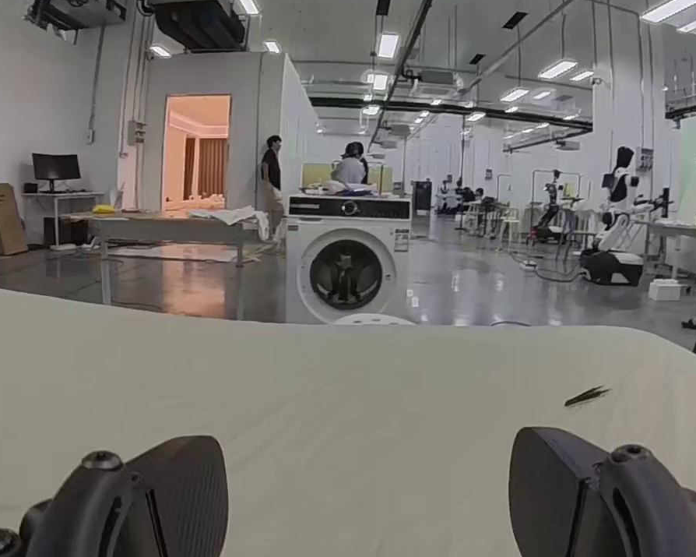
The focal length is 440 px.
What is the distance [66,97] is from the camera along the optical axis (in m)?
5.489

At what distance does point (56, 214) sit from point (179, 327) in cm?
560.4

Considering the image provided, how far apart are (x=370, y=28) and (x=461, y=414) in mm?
8688

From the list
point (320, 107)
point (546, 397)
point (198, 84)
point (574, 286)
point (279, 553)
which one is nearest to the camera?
point (279, 553)

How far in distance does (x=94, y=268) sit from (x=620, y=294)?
5613 millimetres

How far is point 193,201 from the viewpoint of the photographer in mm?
7139

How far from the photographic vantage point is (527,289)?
166.50 inches

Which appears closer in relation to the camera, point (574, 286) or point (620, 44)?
point (574, 286)

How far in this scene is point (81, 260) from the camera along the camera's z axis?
4.806 m

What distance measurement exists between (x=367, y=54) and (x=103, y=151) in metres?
5.126

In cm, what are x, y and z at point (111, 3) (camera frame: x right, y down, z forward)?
(-352.3, -387.6, 501.7)

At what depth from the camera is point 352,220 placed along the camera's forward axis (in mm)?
2081

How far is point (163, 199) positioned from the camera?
694.6 cm

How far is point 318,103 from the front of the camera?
7.648m

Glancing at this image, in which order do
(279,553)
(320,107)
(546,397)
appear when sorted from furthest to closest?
(320,107) → (546,397) → (279,553)

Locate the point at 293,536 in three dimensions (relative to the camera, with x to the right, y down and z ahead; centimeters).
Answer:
(-5.2, 23.4, 36.0)

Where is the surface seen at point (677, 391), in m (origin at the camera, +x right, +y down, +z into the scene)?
(0.565, 0.210, 0.614)

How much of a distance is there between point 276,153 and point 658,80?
6.474 m

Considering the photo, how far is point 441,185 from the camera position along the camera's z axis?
25.398ft

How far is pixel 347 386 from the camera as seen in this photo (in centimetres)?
68.3

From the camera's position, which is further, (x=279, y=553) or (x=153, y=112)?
(x=153, y=112)

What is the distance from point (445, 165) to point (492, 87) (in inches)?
74.80

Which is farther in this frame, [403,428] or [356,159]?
[356,159]
